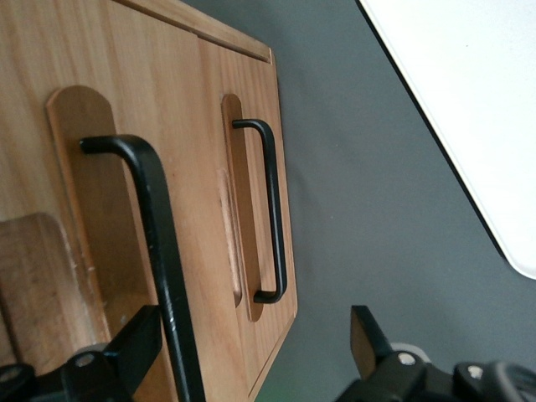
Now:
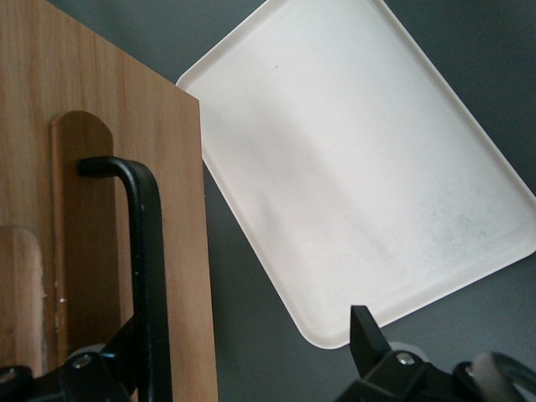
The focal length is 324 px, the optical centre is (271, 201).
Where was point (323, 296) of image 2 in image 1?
out of view
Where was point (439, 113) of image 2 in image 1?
out of view
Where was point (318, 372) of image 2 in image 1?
[518, 301]
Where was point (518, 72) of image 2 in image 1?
out of view
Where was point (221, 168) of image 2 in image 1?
[417, 73]
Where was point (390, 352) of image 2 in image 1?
on the gripper
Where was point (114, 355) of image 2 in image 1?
on the gripper
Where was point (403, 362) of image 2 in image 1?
on the gripper
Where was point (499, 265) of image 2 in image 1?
out of view
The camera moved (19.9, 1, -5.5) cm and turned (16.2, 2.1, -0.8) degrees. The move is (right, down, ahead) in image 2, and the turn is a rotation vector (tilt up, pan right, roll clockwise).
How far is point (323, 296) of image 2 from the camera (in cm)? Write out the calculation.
In image 1: out of view, so can't triangulate
Depth ≈ 36.4 cm
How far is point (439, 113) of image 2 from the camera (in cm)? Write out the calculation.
In image 1: out of view, so can't triangulate
Depth ≈ 32.7 cm
